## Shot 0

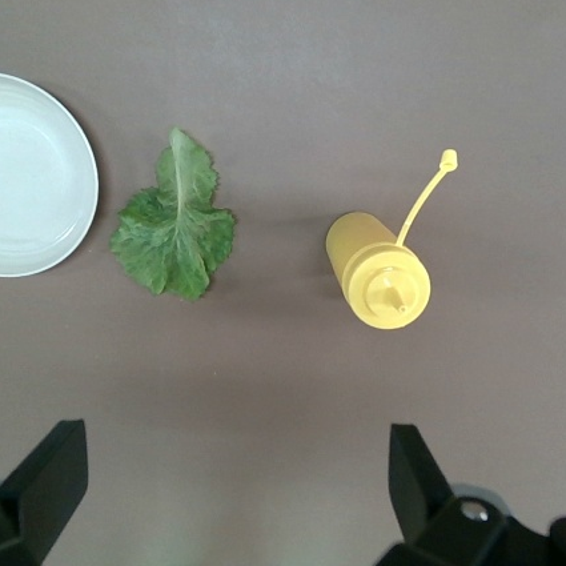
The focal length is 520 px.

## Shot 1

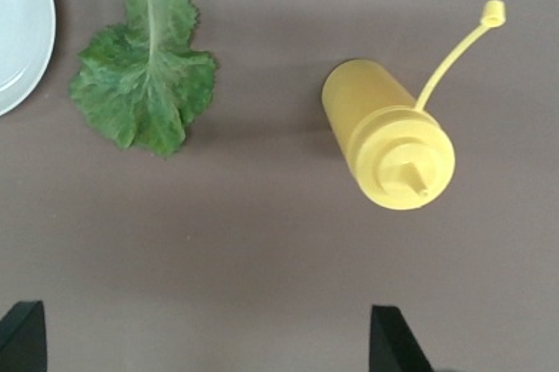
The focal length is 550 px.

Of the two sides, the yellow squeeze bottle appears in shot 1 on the right.
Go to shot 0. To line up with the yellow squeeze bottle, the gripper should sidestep right.
